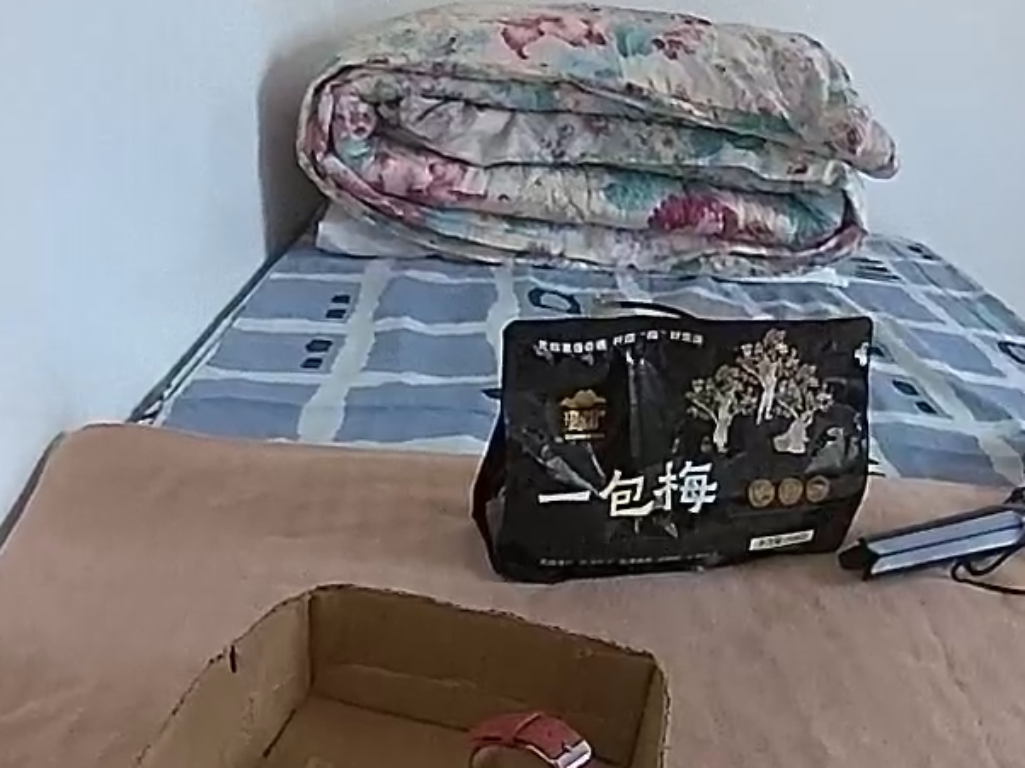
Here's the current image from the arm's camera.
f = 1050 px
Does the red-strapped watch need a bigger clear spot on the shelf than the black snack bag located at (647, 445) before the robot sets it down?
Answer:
no
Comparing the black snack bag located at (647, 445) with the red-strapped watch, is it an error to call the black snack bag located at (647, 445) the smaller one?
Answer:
yes
